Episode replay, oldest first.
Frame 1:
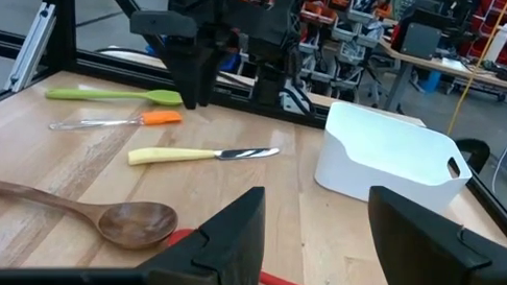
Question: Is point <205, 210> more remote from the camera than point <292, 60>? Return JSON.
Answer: {"value": false}

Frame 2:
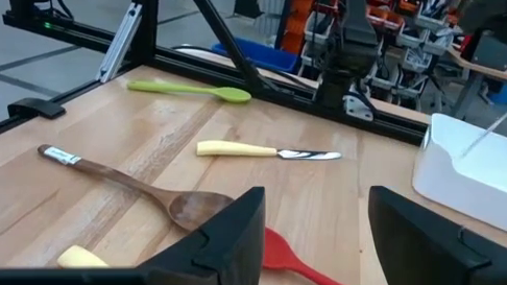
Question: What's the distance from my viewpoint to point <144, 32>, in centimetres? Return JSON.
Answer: {"value_cm": 62.6}

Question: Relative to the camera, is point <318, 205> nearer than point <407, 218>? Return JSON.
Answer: {"value": false}

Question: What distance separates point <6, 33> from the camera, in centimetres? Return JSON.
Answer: {"value_cm": 286.1}

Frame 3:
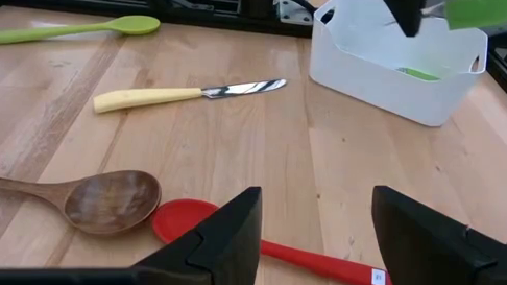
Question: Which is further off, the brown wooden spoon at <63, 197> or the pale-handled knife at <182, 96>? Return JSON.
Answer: {"value": "pale-handled knife"}

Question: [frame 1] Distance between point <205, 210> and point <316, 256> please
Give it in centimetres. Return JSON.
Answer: {"value_cm": 13.0}

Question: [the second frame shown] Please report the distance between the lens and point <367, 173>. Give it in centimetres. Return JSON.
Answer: {"value_cm": 47.8}

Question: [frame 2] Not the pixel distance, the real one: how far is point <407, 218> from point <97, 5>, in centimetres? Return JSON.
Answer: {"value_cm": 409.9}

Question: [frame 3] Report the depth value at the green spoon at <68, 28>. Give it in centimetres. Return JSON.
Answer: {"value_cm": 45.0}

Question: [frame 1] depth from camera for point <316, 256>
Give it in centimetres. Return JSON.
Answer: {"value_cm": 34.8}

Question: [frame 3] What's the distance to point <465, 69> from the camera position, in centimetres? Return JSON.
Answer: {"value_cm": 41.3}

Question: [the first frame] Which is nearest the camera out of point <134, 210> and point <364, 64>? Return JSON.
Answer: {"value": "point <134, 210>"}

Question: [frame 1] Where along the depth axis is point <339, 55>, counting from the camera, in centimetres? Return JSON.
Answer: {"value_cm": 213.7}

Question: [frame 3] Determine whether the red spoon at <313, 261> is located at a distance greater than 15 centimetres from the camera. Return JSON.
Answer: {"value": true}

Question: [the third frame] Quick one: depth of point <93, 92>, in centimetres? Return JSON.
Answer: {"value_cm": 38.1}

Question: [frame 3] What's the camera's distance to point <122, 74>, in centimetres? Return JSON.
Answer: {"value_cm": 40.9}

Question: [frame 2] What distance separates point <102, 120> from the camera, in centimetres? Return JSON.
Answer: {"value_cm": 46.9}

